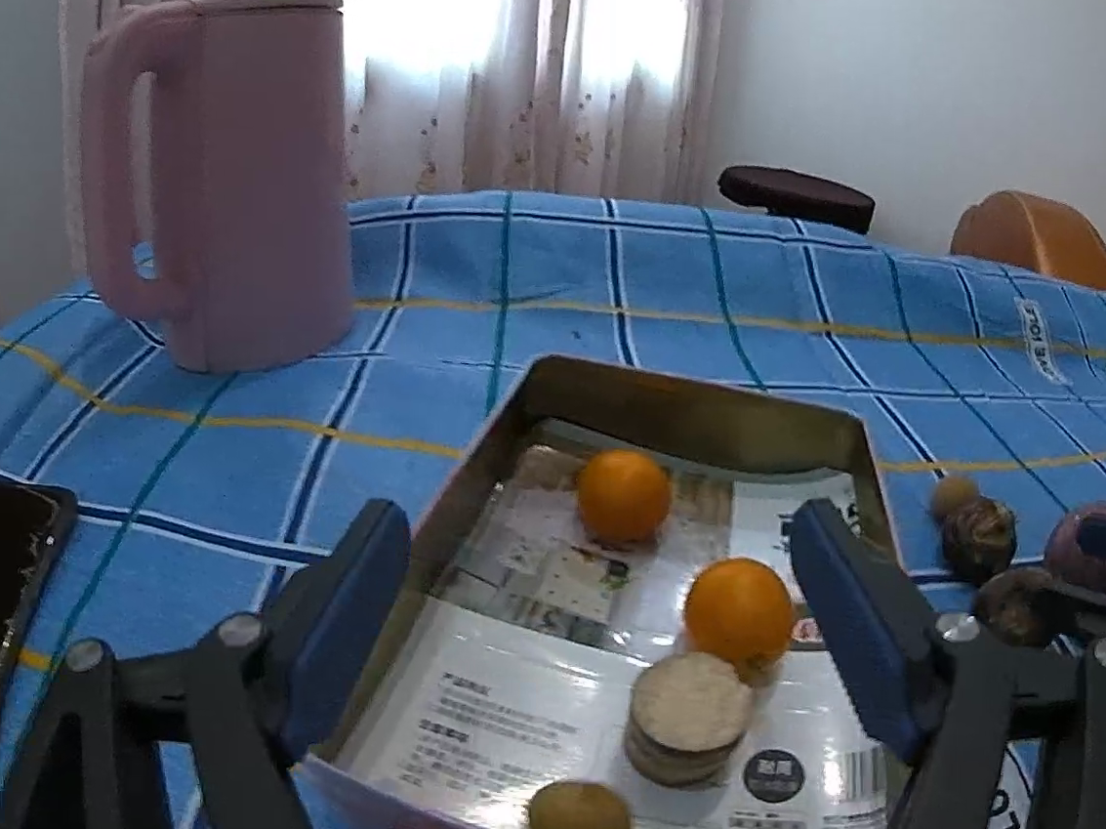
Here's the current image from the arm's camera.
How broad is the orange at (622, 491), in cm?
Roughly 3.6cm.
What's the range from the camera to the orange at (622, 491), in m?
0.214m or so.
